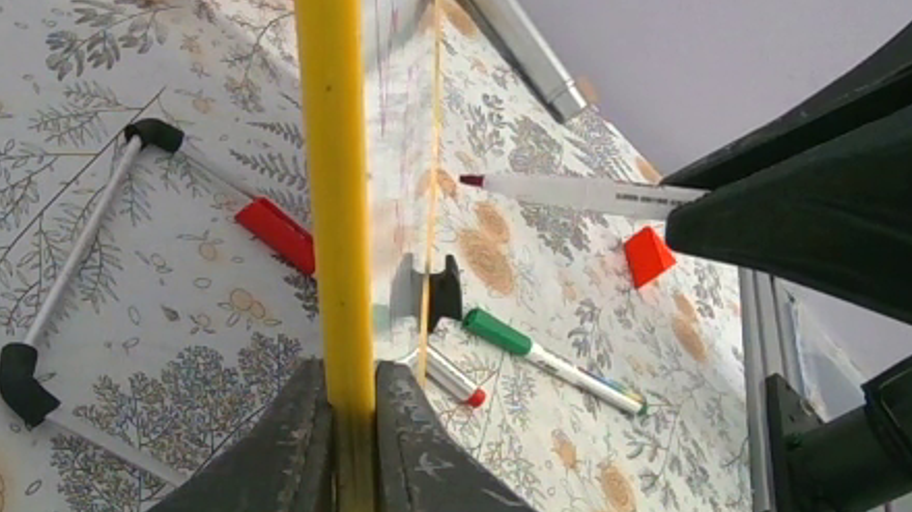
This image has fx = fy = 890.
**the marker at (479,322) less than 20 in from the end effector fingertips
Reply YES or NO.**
YES

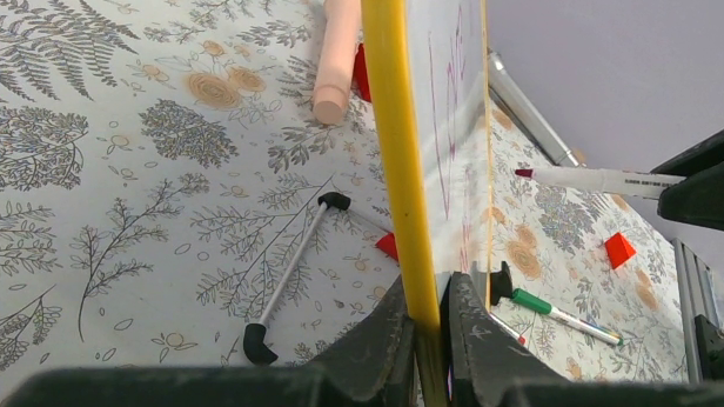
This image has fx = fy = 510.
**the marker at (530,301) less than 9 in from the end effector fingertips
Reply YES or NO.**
NO

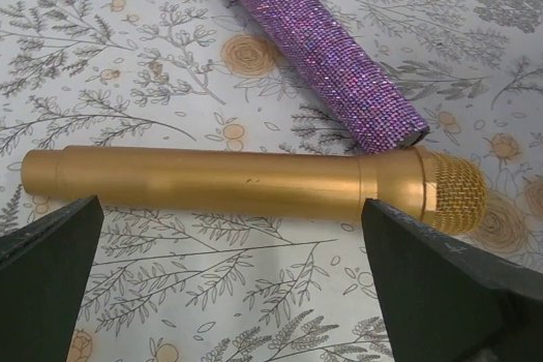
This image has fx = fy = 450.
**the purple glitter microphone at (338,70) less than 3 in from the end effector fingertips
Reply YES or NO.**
NO

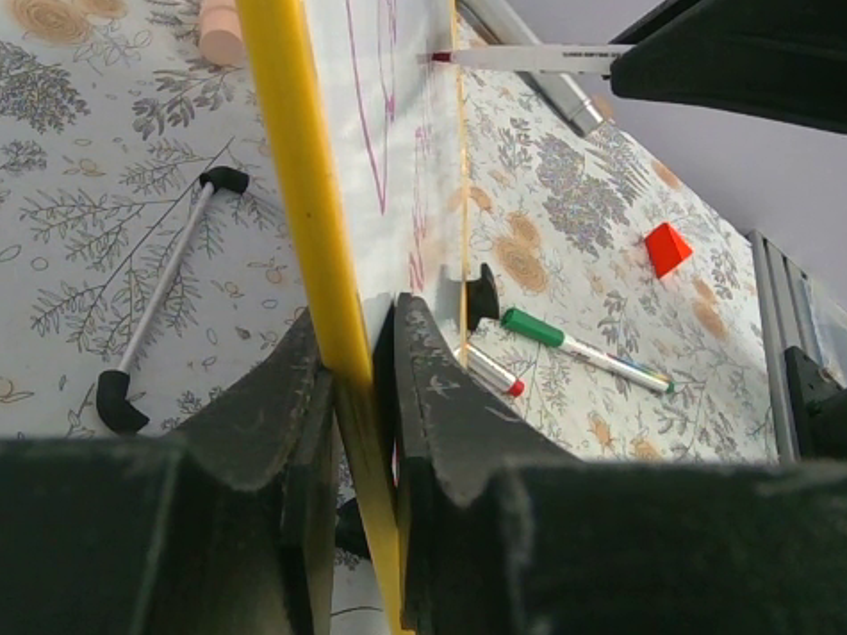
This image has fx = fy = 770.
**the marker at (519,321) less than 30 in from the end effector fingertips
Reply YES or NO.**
YES

